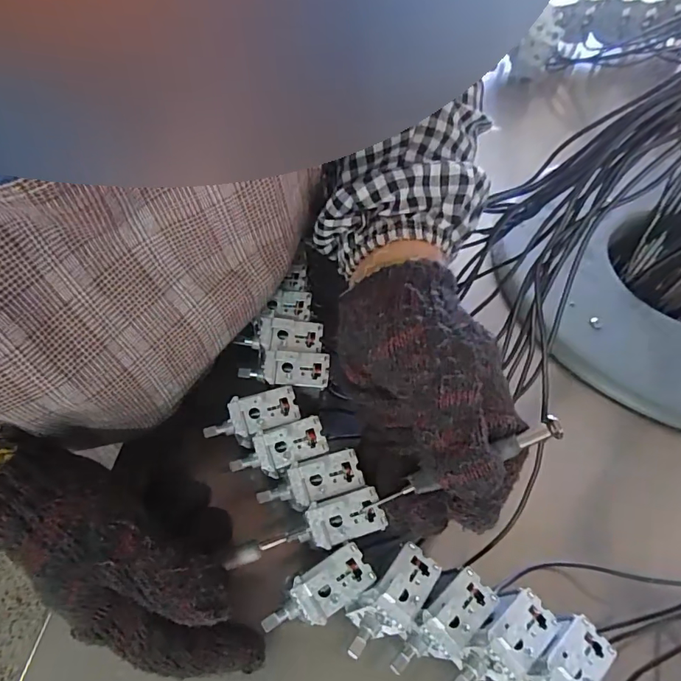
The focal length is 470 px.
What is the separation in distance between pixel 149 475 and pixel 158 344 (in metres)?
0.07

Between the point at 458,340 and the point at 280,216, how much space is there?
0.11 meters

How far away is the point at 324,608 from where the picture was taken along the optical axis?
0.20m

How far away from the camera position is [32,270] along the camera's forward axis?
0.18 m

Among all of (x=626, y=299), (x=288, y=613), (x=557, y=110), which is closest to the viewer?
(x=288, y=613)

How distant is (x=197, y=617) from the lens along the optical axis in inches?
7.27

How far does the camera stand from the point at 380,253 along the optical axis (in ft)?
0.87

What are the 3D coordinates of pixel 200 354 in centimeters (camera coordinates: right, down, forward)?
(-7.7, 0.8, 24.8)

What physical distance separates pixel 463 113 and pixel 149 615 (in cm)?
32.2

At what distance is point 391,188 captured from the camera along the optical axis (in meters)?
0.27

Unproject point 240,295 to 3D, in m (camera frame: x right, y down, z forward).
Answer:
(-0.056, -0.024, 0.257)

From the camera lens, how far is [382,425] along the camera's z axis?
0.879 feet

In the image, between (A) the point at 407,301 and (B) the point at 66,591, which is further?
(A) the point at 407,301

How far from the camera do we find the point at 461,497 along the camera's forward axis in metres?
0.22

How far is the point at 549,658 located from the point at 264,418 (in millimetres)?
175

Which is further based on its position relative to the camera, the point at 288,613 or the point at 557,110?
the point at 557,110

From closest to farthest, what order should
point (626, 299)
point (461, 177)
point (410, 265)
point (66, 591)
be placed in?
1. point (66, 591)
2. point (410, 265)
3. point (461, 177)
4. point (626, 299)

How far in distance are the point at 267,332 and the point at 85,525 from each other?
0.15m

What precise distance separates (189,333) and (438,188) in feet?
0.52

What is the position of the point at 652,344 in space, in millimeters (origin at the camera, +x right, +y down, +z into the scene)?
(230, 7, 385)

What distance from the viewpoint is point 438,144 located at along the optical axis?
0.30 meters

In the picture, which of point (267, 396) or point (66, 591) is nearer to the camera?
point (66, 591)

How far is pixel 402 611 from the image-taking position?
0.660ft
